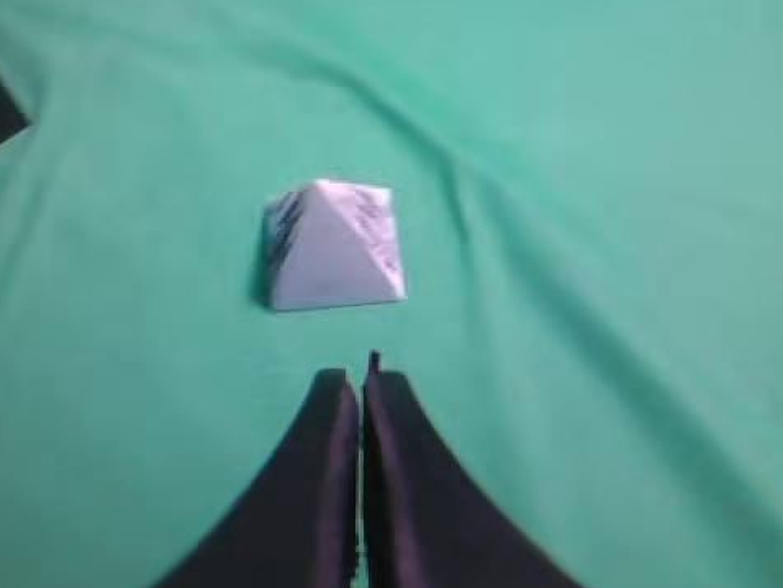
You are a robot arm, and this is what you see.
The breadth of the pyramid at column 331, row 248 is about 7 centimeters.
Between the table at column 603, row 154 and the pyramid at column 331, row 248, the one lying at greater depth is the table.
